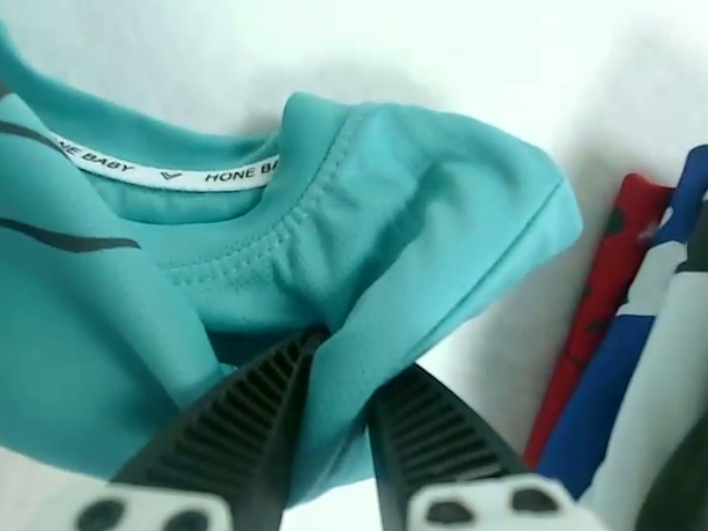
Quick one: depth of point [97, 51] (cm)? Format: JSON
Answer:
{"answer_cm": 14.7}
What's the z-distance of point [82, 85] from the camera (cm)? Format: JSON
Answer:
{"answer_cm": 14.7}
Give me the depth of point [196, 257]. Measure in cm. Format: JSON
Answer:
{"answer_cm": 13.5}
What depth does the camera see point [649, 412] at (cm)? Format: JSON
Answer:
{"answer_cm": 12.1}
